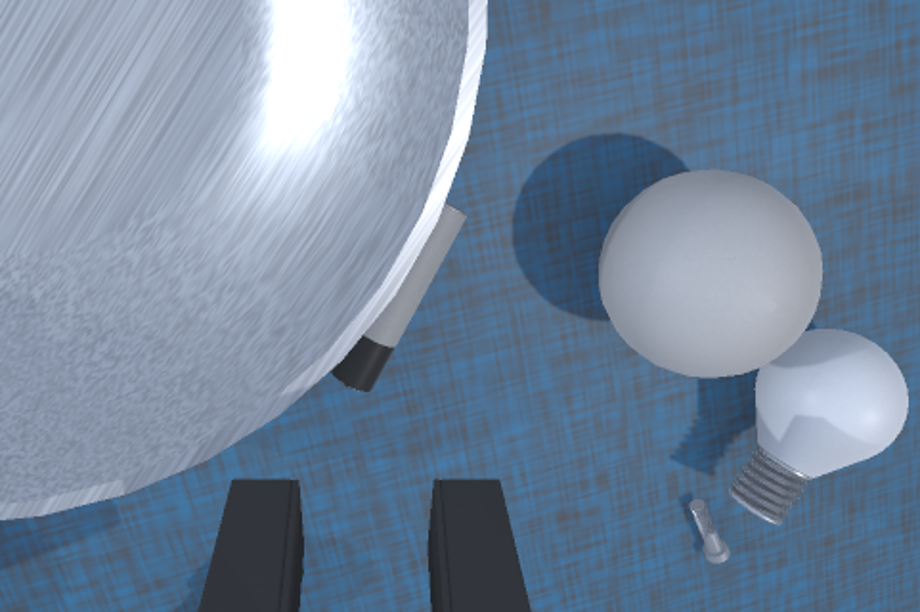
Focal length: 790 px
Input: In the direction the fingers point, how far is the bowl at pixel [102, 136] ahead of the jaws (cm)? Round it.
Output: About 6 cm.
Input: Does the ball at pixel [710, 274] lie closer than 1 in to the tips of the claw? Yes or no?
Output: No.
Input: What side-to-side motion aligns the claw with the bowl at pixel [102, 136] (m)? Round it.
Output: 0.05 m left.
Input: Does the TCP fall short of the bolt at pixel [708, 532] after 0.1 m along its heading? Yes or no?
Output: No.
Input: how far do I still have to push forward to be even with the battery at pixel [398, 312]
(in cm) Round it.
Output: About 5 cm.
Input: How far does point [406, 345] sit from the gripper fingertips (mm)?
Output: About 62 mm.
